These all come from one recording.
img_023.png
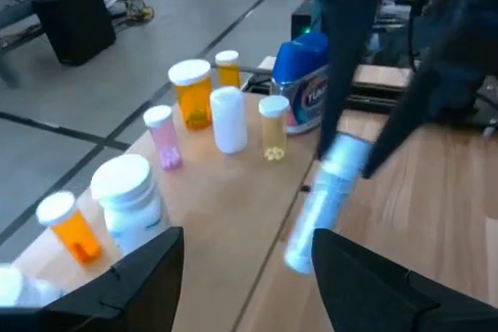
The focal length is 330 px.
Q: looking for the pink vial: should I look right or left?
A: Left
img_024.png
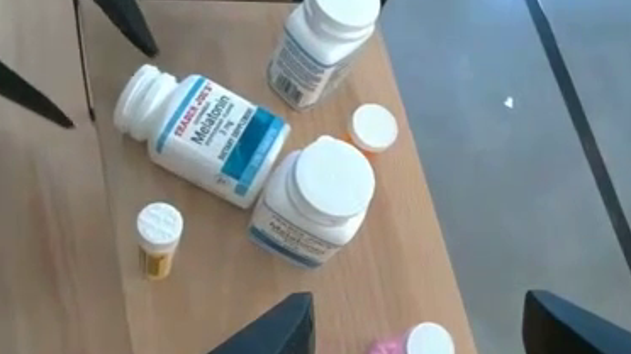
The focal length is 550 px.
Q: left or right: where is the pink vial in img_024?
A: Right
